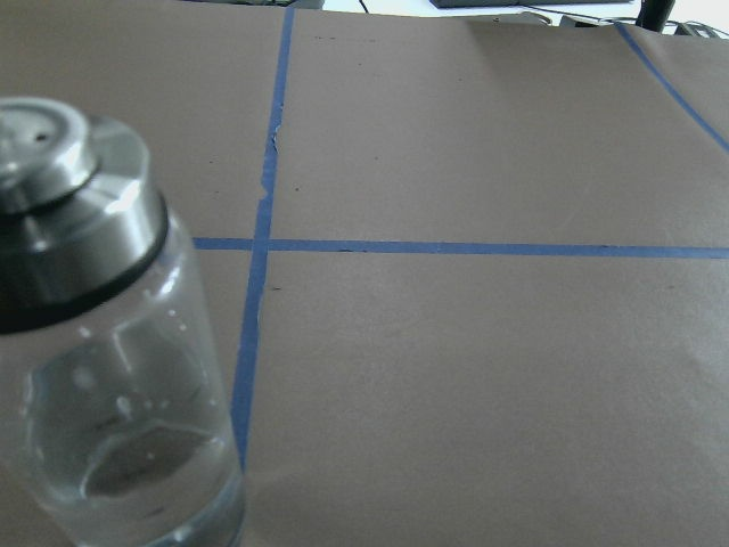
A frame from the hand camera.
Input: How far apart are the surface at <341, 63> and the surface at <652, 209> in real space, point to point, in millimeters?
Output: About 313 millimeters
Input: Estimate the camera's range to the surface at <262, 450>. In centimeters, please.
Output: About 24 centimeters
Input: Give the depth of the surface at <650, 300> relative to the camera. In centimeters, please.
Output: About 33 centimeters
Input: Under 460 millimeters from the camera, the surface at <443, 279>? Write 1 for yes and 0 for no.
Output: 1
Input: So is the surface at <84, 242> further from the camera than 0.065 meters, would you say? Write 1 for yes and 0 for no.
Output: 1
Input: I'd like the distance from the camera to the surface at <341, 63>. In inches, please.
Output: About 20 inches
